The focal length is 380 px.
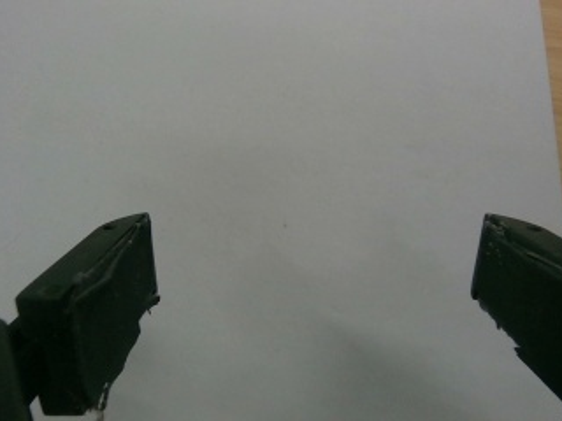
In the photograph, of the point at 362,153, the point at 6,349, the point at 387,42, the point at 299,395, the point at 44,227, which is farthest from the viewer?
the point at 387,42

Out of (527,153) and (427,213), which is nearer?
(427,213)

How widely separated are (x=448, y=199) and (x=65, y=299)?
0.15 metres

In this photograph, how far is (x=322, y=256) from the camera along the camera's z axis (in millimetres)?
148

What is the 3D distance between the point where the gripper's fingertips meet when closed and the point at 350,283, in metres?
0.04

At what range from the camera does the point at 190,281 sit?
0.14 meters

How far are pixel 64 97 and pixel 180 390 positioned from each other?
14.8 centimetres

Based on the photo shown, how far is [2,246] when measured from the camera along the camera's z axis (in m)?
0.14

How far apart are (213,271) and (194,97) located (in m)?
0.10

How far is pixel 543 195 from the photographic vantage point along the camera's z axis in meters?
0.17

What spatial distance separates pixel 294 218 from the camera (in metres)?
0.16

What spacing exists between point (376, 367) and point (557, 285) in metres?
0.07

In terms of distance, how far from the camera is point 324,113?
19.2 centimetres

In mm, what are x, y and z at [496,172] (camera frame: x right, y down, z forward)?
(102, -18, 181)

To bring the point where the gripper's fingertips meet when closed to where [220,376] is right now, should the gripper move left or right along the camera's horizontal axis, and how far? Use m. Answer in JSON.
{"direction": "left", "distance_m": 0.028}

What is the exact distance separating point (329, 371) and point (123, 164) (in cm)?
11.7

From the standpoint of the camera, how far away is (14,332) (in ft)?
0.20

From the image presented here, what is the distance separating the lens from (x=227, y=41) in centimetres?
21.8

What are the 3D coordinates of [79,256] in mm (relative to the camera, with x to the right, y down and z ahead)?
(-38, 9, 72)

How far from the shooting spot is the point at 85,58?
7.89 inches

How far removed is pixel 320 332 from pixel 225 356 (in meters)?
0.03

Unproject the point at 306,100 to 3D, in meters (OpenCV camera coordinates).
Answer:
(0.013, -0.056, 0.196)

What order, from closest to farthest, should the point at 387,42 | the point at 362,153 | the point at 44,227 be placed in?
the point at 44,227
the point at 362,153
the point at 387,42

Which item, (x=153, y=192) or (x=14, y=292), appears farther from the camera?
(x=153, y=192)

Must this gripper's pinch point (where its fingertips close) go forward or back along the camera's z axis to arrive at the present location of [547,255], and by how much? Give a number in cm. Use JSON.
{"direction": "back", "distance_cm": 3.9}

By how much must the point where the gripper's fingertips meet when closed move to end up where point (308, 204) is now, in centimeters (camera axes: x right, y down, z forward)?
(0.3, -0.9, 4.8)

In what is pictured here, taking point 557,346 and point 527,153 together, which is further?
point 527,153
